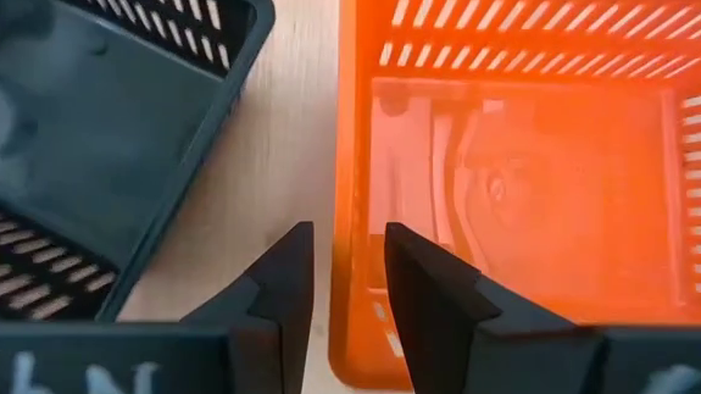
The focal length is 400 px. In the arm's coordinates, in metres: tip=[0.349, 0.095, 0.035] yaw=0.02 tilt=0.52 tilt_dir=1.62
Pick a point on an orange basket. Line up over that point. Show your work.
Orange basket: pixel (524, 155)
Spot straight below the gripper: (350, 248)
Offset right in the picture ~ 0.074 m
Offset up in the picture ~ 0.037 m
Picture right, in the arm's axes = (cos(yaw), sin(yaw)) = (cos(0.02), sin(0.02)) = (1.000, 0.020)
Picture up, in the arm's axes = (-sin(yaw), cos(yaw)) = (-0.020, 1.000)
Move = offset right * picture right + offset up * picture up = 0.074 * (1.000, 0.020) + 0.037 * (-0.020, 1.000) = (0.073, 0.038) m
New position = tip + move = (0.349, 0.095) + (0.073, 0.038) = (0.422, 0.133) m
Length of the move = sqrt(0.073**2 + 0.038**2) = 0.082 m
Lined up to begin with (within 0.02 m)? 0.082 >= 0.02, so no
